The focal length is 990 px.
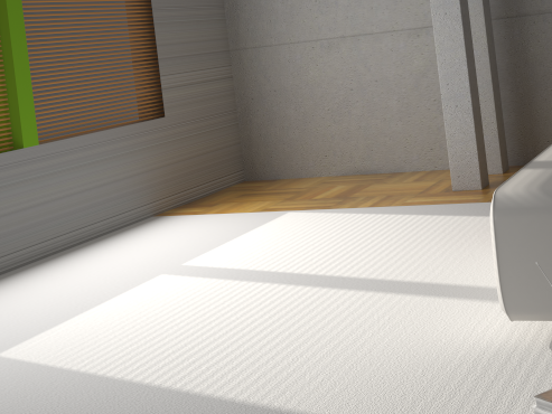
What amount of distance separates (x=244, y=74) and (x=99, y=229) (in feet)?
7.11

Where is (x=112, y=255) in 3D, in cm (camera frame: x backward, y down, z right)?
(-586, 27, -94)

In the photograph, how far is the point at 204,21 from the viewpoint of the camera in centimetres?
775

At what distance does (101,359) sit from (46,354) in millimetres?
296

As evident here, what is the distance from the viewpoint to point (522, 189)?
3.32 metres

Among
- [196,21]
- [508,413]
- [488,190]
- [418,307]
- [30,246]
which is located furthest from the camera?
[196,21]

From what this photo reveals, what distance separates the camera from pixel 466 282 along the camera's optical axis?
4265mm

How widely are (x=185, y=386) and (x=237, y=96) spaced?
16.2 feet

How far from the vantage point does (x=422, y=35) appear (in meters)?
7.37

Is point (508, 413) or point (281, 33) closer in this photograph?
point (508, 413)

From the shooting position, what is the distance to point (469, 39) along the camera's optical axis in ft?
21.0

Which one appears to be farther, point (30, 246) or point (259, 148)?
point (259, 148)

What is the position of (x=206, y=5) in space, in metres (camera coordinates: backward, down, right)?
(-7.79, -1.60, -0.56)

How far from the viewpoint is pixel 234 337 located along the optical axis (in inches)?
155

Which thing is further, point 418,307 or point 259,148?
point 259,148

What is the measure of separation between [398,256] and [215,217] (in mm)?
2062

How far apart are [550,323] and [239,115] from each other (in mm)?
4924

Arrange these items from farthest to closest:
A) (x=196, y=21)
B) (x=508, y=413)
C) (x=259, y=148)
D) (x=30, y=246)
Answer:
(x=259, y=148) > (x=196, y=21) > (x=30, y=246) > (x=508, y=413)

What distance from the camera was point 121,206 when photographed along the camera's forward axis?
22.1 feet

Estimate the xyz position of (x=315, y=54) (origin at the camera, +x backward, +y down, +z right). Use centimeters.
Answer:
(-778, -120, 31)

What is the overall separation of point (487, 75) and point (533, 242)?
3.79 metres

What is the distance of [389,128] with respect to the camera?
7633 millimetres

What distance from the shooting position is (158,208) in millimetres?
7132
